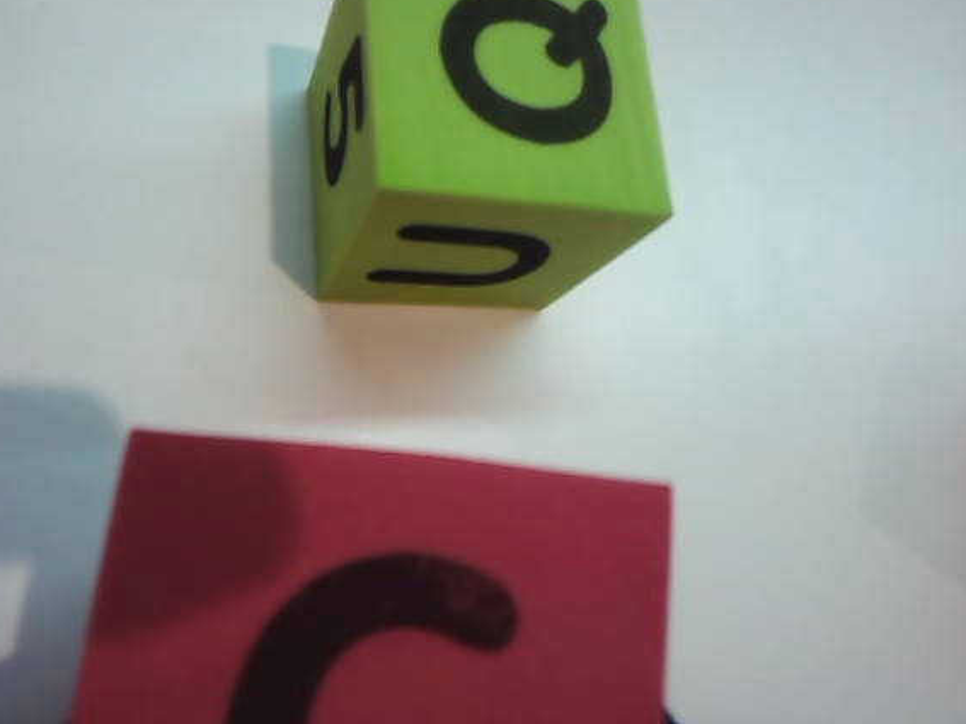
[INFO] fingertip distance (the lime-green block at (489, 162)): 6.7 centimeters
